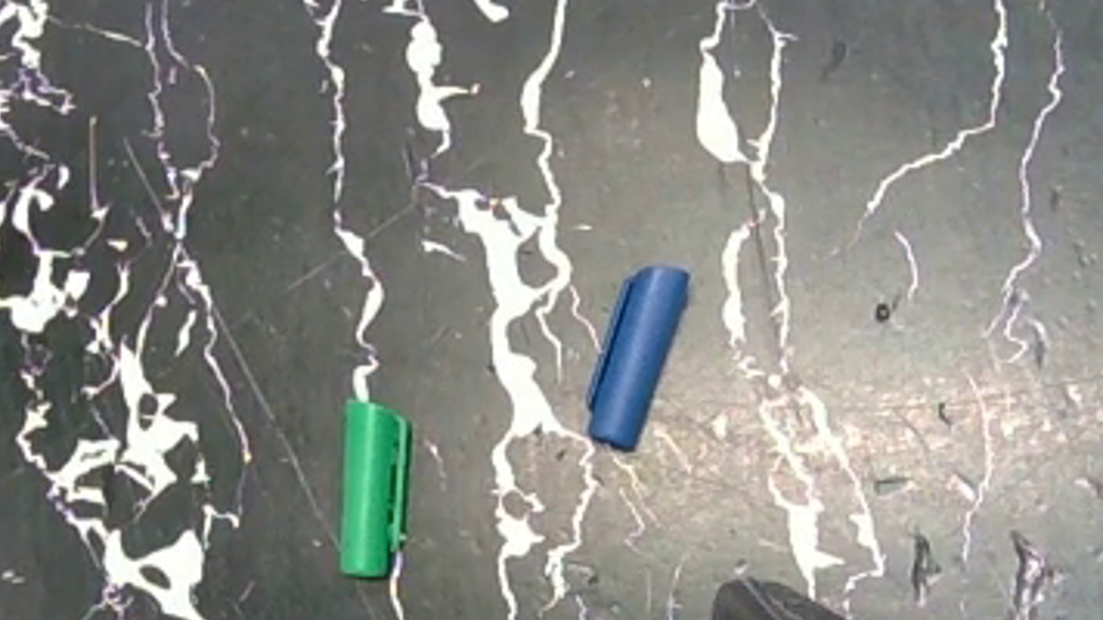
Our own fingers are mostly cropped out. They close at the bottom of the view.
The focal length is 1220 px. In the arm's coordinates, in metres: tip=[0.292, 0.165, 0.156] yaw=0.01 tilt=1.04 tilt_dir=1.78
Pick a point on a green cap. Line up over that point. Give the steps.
Green cap: at (373, 429)
Where the gripper would land: (553, 613)
Offset right in the image ~ -0.040 m
Offset up in the image ~ 0.043 m
Image right, in the arm's axes = (cos(yaw), sin(yaw)) = (cos(0.01), sin(0.01)) = (1.000, 0.010)
Image up, in the arm's axes = (-sin(yaw), cos(yaw)) = (-0.010, 1.000)
Move = offset right * image right + offset up * image up = -0.040 * (1.000, 0.010) + 0.043 * (-0.010, 1.000) = (-0.040, 0.043) m
Goal = tip + move = (0.292, 0.165) + (-0.040, 0.043) = (0.252, 0.208) m
Length of the move = sqrt((-0.040)**2 + 0.043**2) = 0.059 m
Lined up before moving (within 0.02 m)? 0.059 >= 0.02, so no
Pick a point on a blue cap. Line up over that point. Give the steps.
Blue cap: at (649, 305)
Where the gripper would land: (553, 613)
Offset right in the image ~ 0.025 m
Offset up in the image ~ 0.069 m
Image right, in the arm's axes = (cos(yaw), sin(yaw)) = (cos(0.01), sin(0.01)) = (1.000, 0.010)
Image up, in the arm's axes = (-sin(yaw), cos(yaw)) = (-0.010, 1.000)
Move = offset right * image right + offset up * image up = 0.025 * (1.000, 0.010) + 0.069 * (-0.010, 1.000) = (0.024, 0.069) m
Goal = tip + move = (0.292, 0.165) + (0.024, 0.069) = (0.316, 0.234) m
Length of the move = sqrt(0.024**2 + 0.069**2) = 0.073 m
Lined up before moving (within 0.02 m)? 0.073 >= 0.02, so no
